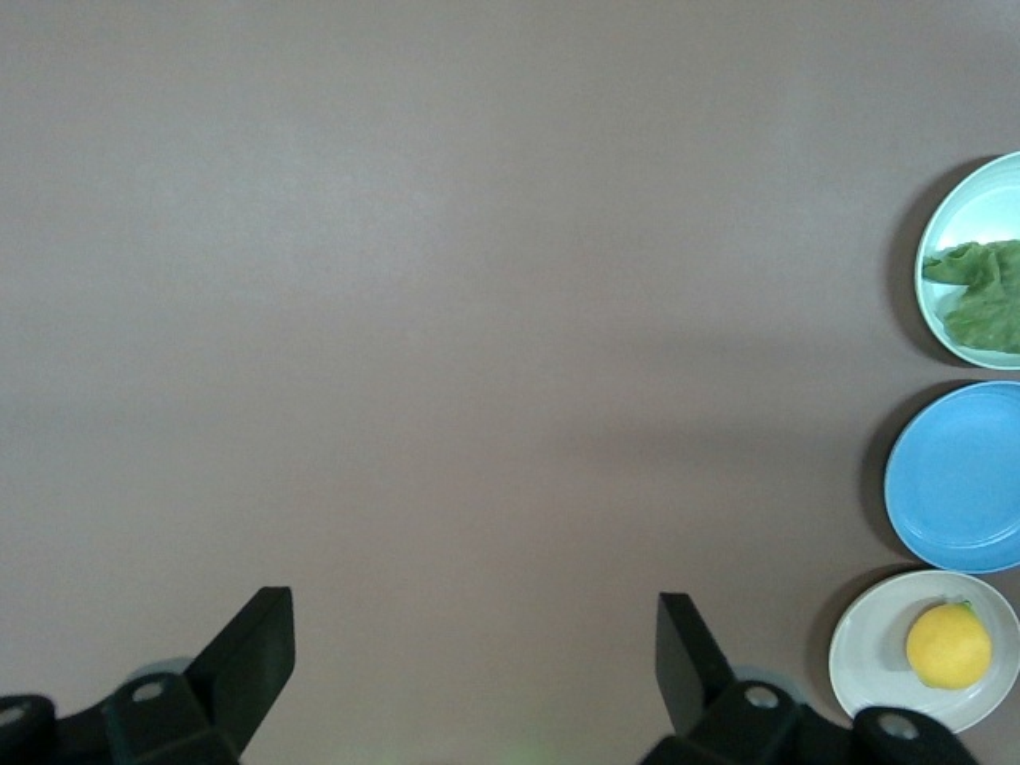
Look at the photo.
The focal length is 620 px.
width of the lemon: 7.8 cm
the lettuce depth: 56.6 cm
